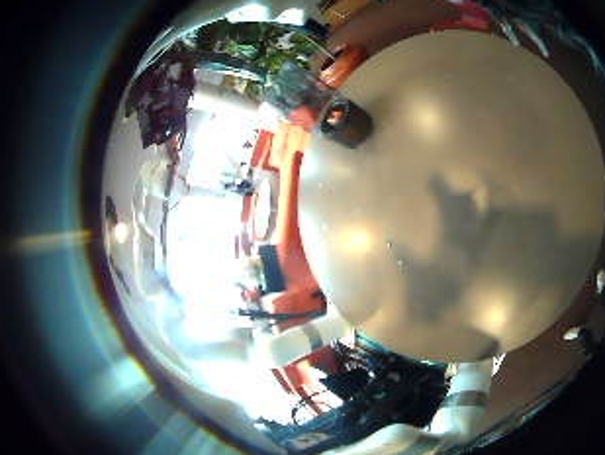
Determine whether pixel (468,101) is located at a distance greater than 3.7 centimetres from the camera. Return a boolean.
true
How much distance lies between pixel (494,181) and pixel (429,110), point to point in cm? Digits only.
18.7
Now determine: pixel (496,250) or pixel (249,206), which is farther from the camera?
pixel (249,206)
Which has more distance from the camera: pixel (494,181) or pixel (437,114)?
pixel (437,114)
